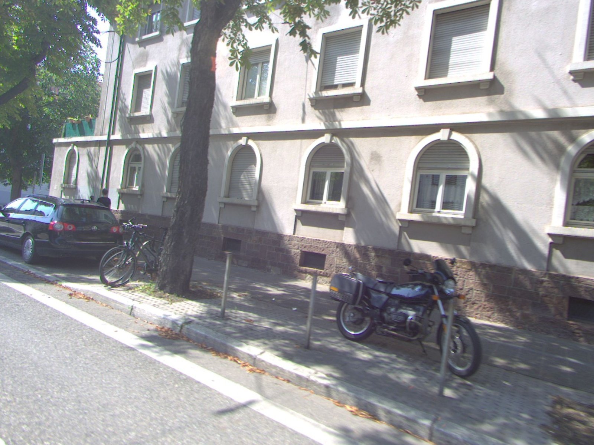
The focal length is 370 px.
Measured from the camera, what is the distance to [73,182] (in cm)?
1832

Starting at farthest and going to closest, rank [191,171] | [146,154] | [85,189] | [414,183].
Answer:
1. [85,189]
2. [146,154]
3. [414,183]
4. [191,171]

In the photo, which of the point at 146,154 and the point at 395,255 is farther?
the point at 146,154

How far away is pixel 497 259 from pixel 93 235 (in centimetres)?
883

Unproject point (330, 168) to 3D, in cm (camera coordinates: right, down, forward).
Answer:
(90, -141, 992)

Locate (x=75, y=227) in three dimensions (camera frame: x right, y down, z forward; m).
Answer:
(-4.83, 0.12, 8.28)

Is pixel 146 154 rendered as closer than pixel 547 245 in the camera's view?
No

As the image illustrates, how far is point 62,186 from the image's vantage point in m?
18.5

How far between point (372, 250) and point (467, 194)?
2.44 meters

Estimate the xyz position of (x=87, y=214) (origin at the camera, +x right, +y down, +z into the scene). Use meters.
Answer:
(-5.08, -0.18, 9.20)

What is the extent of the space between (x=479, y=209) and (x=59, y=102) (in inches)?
1067

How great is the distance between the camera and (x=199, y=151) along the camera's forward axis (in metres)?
6.33

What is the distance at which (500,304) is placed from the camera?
7.06m

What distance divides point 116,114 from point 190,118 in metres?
11.9

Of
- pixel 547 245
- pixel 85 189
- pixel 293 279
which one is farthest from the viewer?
pixel 85 189

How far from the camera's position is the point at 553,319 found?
6524mm

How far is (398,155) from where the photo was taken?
8640 millimetres

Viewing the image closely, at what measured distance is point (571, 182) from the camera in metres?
6.59

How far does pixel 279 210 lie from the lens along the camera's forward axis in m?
10.6

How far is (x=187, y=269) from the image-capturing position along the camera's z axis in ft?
20.6

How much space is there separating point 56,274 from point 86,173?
37.6 feet

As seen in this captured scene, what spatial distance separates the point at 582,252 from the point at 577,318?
1.18 m

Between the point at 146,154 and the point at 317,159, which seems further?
the point at 146,154
